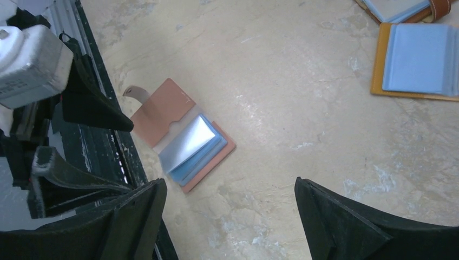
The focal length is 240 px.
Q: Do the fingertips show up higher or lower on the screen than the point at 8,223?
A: Higher.
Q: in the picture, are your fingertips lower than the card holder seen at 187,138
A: Yes.
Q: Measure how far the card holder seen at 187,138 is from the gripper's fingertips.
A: ~0.228 meters.
